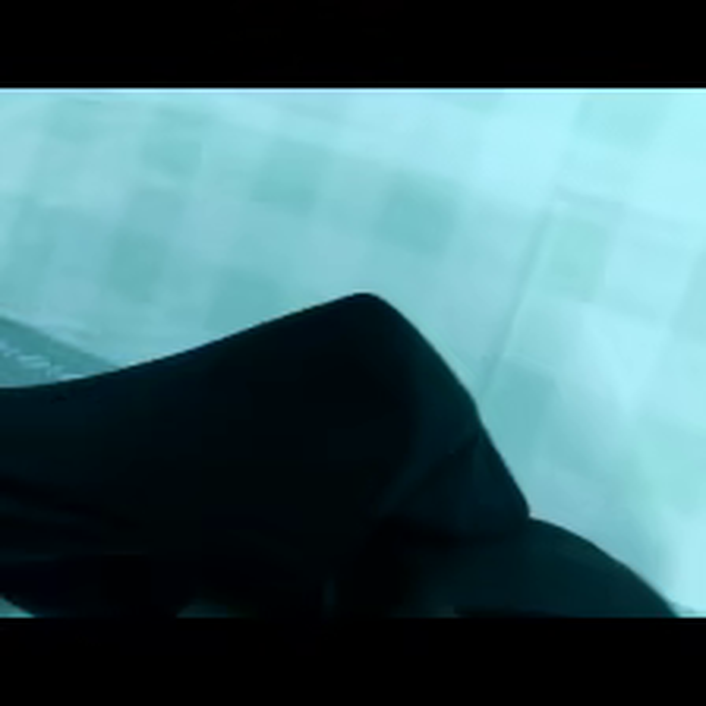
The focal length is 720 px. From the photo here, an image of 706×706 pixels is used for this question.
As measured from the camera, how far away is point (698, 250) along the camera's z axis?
324mm

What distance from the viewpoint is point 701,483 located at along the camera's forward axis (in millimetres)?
321
